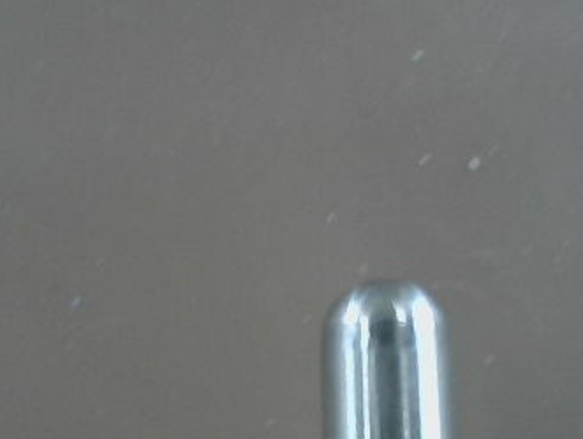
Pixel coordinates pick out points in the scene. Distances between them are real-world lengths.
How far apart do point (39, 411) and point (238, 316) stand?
5.2cm

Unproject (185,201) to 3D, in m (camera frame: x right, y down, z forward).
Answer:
(-0.026, -0.004, 0.204)

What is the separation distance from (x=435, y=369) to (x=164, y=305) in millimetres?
83

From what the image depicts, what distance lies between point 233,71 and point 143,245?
49mm

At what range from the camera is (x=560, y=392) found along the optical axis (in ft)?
0.635

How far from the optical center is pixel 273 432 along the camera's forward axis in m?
0.194

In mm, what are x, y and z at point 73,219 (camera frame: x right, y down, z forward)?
(-53, 0, 204)

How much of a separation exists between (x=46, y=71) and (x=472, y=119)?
0.107 m

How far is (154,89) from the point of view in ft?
0.686

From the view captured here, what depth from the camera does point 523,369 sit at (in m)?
0.195

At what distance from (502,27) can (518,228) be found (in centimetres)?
5.2

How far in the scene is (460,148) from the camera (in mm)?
205

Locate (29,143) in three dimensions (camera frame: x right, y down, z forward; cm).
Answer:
(-6.5, -1.9, 20.8)

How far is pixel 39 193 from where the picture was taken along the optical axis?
0.205 meters

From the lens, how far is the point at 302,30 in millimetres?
211

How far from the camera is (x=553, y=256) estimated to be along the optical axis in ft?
0.654

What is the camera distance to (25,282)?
0.202 metres

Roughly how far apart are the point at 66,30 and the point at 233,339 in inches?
3.48
